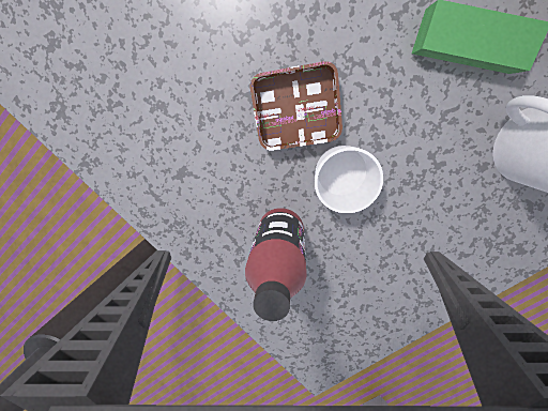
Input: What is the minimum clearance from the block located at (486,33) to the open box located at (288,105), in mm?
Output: 81 millimeters.
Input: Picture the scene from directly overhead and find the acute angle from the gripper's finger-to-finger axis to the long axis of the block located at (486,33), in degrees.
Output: 11°.
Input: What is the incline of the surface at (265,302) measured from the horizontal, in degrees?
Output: 0°.
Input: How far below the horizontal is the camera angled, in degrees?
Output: 71°.
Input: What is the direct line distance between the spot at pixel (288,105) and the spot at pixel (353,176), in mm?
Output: 113 millimeters.
